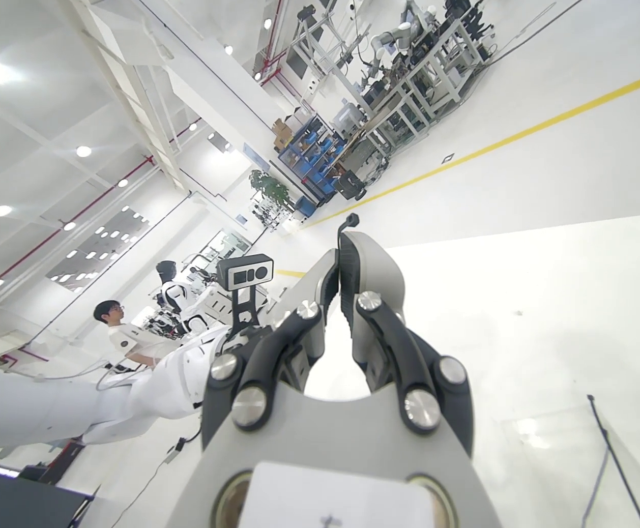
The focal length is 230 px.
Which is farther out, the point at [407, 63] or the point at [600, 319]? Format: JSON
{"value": "point at [407, 63]"}
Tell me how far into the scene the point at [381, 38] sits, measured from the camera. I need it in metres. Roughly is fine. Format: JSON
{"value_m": 2.5}
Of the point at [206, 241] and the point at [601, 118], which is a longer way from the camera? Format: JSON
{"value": "point at [206, 241]"}
